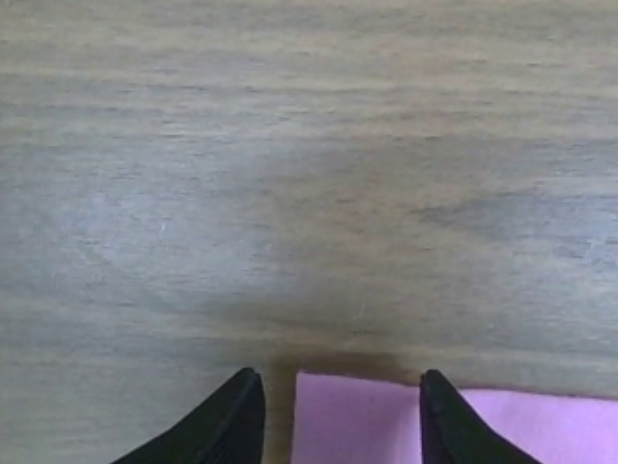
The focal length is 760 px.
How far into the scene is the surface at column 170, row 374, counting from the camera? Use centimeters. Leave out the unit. 16
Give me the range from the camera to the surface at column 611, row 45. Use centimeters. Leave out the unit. 16
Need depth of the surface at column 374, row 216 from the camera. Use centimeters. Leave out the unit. 16
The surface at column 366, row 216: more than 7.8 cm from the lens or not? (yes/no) Yes
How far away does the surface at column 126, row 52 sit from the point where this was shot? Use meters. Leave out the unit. 0.16
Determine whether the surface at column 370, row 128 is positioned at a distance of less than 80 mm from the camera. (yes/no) No
